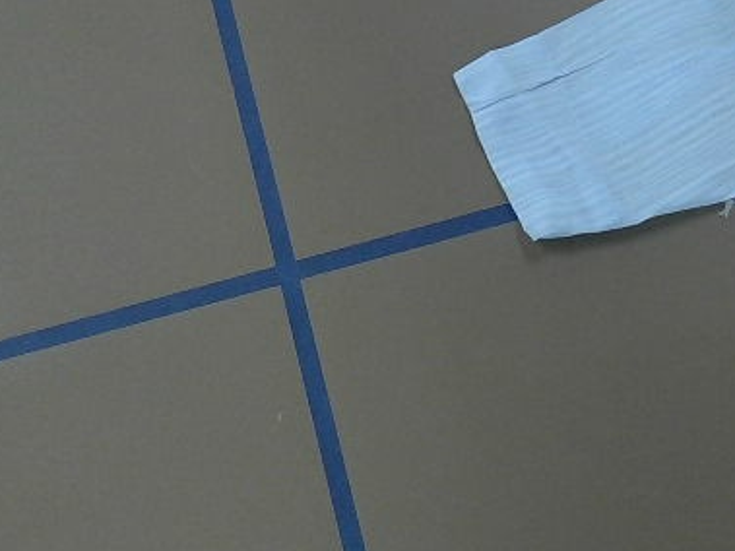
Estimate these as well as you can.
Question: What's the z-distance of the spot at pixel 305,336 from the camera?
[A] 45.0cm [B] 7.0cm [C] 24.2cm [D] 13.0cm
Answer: [A] 45.0cm

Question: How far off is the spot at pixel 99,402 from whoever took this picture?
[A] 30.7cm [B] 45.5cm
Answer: [B] 45.5cm

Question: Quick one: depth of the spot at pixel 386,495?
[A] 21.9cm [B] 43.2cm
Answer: [B] 43.2cm

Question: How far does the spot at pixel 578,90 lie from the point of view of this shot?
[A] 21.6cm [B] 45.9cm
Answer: [B] 45.9cm

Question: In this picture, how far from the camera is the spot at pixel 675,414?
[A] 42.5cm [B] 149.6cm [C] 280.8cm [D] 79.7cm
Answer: [A] 42.5cm

